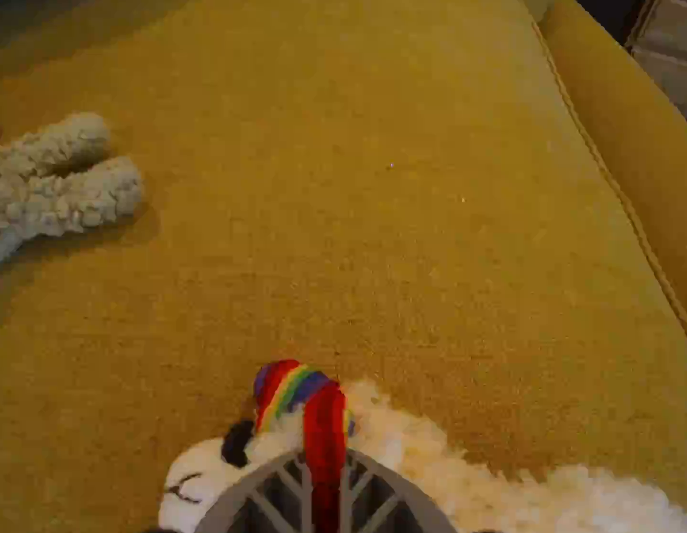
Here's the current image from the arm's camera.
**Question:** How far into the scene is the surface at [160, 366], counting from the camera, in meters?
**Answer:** Close to 0.172 m.

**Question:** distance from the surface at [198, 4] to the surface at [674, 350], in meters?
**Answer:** About 0.403 m apart.

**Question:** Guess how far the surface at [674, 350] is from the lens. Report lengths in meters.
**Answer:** Roughly 0.229 m from the viewpoint.

